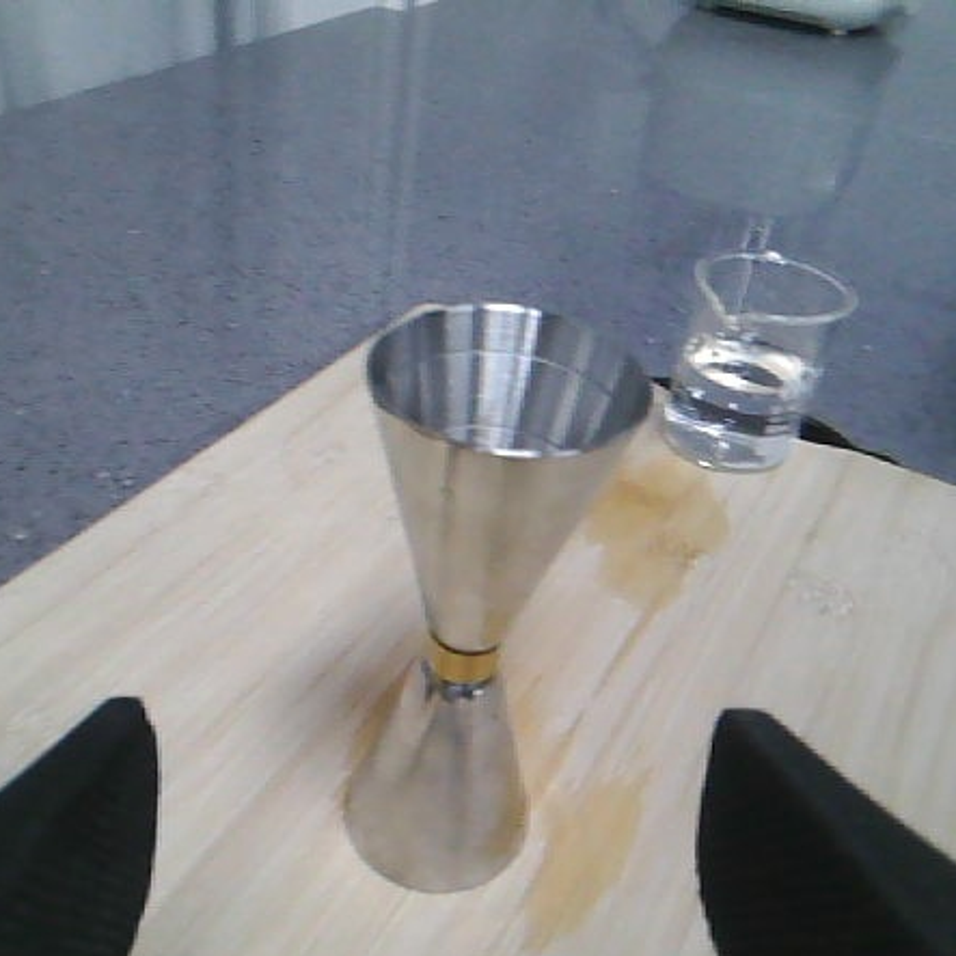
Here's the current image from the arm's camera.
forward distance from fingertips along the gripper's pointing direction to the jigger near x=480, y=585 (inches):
2.6
